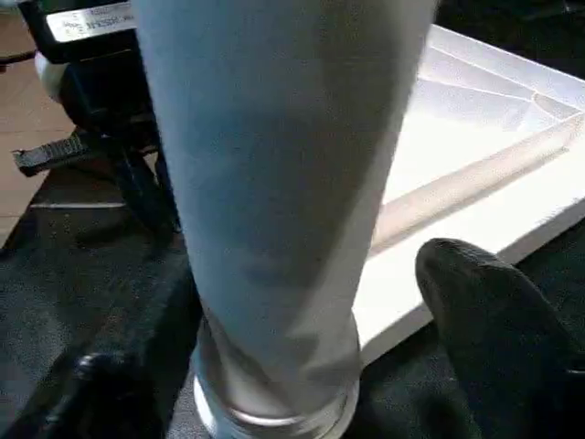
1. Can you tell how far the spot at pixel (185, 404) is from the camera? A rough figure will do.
6 inches
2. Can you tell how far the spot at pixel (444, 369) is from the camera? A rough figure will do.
7 inches
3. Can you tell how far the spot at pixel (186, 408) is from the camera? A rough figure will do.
6 inches
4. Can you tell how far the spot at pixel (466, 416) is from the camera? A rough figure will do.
6 inches
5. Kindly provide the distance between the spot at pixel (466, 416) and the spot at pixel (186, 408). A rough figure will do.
5 inches
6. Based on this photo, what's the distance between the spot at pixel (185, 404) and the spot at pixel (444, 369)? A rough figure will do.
5 inches
